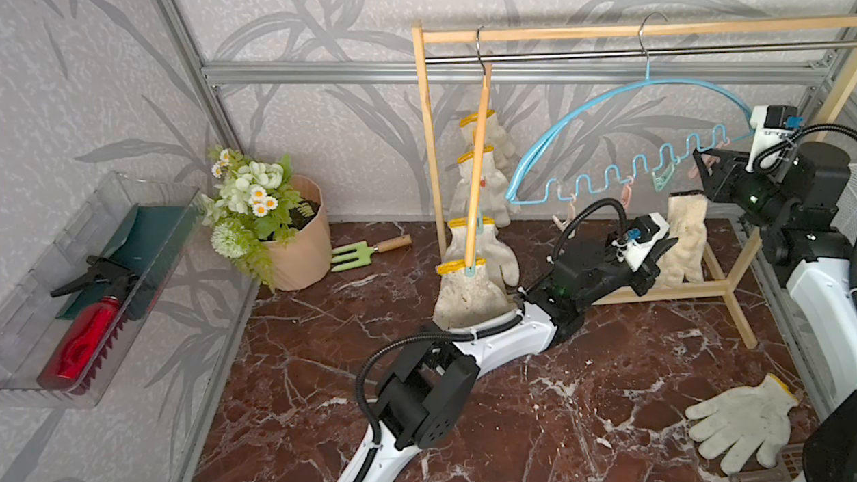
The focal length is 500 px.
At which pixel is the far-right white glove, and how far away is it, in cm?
(734, 422), 90.7 cm
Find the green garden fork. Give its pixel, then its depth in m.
(359, 254), 1.162 m
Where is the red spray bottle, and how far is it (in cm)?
(69, 366), 56.7 cm
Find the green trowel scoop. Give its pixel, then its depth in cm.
(130, 275), 67.6 cm
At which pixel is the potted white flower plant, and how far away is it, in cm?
(273, 219), 88.7 cm
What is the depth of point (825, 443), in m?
0.485
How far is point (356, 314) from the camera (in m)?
1.050
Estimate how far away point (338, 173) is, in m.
1.166
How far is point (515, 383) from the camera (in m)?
0.956
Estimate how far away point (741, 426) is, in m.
0.903
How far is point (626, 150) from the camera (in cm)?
112.6
